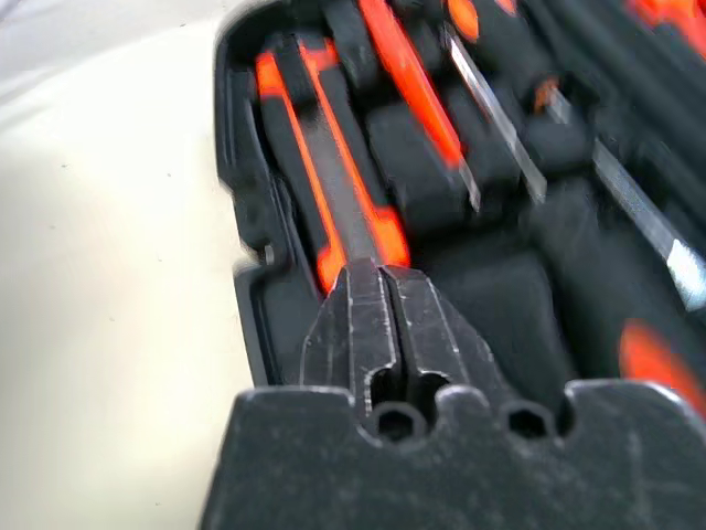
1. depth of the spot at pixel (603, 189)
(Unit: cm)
Its depth is about 11.0 centimetres.
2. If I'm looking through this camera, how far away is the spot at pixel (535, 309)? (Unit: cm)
10.0 centimetres or so.
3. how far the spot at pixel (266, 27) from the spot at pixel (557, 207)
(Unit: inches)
Around 4.8 inches, point to point.
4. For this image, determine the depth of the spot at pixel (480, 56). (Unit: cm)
I'd say 13.9 centimetres.
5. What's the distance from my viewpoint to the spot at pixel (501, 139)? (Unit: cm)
I'd say 12.3 centimetres.
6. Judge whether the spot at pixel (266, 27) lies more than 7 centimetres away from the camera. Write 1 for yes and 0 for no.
1
